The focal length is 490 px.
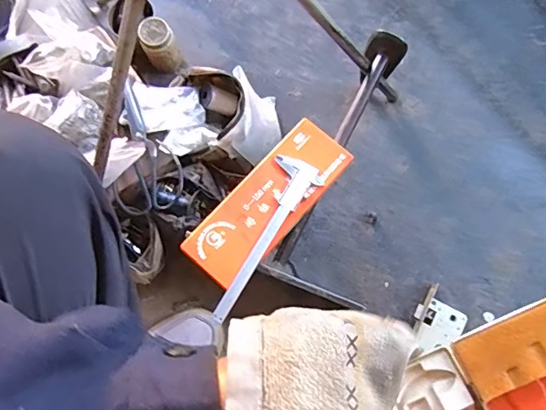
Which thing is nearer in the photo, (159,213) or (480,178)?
(159,213)

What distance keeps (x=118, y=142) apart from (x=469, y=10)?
0.631 m

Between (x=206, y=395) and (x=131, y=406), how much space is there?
40 mm

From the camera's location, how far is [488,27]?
0.828 meters

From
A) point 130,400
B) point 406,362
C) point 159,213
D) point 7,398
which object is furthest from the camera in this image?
point 159,213

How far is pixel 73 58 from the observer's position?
646mm

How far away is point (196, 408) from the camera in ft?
0.881

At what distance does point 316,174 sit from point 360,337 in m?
0.350

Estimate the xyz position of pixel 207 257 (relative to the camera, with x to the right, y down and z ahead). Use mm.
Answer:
(-81, 65, 606)

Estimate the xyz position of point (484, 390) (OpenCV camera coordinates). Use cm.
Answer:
(12.6, 11.1, 29.1)

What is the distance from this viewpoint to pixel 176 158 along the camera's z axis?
26.24 inches

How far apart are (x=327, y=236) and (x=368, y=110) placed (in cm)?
21.2

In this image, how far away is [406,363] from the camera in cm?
30.0

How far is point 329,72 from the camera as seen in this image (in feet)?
2.626

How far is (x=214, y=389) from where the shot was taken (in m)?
0.273

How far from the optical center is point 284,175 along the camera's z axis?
633 millimetres

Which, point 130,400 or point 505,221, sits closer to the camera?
point 130,400

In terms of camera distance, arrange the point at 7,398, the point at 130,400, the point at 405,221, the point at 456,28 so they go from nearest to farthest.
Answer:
the point at 7,398 < the point at 130,400 < the point at 405,221 < the point at 456,28

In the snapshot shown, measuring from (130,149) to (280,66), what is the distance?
0.315 m

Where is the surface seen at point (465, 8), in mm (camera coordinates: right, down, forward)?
(329, -337, 838)

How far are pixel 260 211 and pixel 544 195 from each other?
467 millimetres

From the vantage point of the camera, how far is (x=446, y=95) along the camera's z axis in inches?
31.27

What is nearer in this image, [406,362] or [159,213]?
[406,362]
